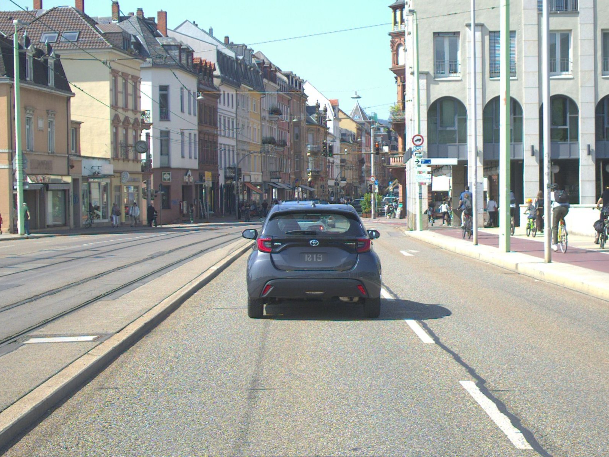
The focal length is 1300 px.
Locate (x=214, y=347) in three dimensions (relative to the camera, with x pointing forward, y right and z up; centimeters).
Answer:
(1364, -94, -123)

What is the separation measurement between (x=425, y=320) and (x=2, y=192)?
56.1m

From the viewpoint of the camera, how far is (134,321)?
51.3ft

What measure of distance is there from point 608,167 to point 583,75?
15.8ft

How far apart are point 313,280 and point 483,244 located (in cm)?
2483

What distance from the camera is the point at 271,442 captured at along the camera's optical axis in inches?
326

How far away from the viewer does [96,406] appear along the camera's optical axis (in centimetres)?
962

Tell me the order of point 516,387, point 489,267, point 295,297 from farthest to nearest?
point 489,267 → point 295,297 → point 516,387

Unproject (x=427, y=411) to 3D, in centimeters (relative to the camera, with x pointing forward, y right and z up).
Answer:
(945, 89, -132)

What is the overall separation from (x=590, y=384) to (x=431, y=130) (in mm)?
56526

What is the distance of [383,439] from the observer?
27.4 feet

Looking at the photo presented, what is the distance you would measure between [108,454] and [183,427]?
1.05 m

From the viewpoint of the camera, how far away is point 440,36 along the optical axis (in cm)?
6679

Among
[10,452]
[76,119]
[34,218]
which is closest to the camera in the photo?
[10,452]

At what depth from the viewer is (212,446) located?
321 inches

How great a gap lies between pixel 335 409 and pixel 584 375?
2.99m

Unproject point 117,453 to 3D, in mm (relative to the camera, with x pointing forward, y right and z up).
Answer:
(7910, -1130, -1354)

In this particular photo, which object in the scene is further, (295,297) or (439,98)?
(439,98)

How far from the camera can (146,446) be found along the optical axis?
810 centimetres

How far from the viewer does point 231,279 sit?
25025 mm

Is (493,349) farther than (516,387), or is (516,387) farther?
(493,349)

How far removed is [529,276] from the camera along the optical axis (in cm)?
2696

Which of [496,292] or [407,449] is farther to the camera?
[496,292]
